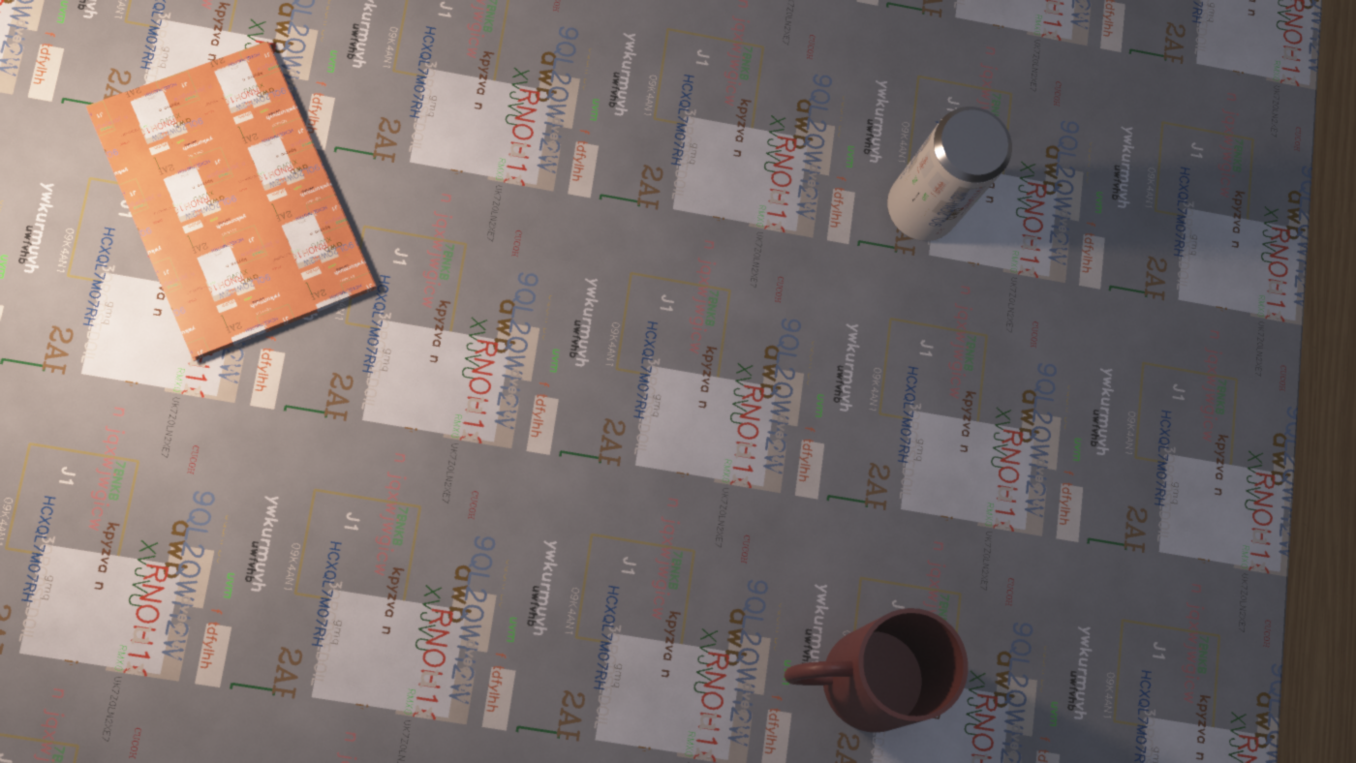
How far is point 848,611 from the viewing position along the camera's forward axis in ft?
4.460

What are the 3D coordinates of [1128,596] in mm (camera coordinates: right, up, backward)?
(313, -150, -1390)

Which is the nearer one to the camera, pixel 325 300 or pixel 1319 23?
pixel 325 300

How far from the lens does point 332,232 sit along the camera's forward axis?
1361mm

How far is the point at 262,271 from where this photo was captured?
53.07 inches

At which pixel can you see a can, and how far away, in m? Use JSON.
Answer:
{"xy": [949, 173], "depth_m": 1.306}

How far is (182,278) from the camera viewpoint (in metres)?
1.339

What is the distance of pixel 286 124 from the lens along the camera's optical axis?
1.375 meters

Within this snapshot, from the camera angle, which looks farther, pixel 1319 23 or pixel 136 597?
pixel 1319 23

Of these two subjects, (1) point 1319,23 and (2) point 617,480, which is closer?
(2) point 617,480

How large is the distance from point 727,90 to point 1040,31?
243 millimetres

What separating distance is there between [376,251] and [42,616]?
1.068ft

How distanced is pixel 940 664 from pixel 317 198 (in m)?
0.523

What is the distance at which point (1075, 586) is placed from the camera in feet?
4.548

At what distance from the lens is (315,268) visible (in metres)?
1.354

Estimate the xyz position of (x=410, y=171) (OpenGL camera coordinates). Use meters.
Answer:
(-0.186, 0.146, -1.389)

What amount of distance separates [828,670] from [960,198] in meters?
0.328

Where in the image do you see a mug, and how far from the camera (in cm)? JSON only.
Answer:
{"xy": [895, 670], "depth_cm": 135.0}

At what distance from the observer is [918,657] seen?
1347 mm
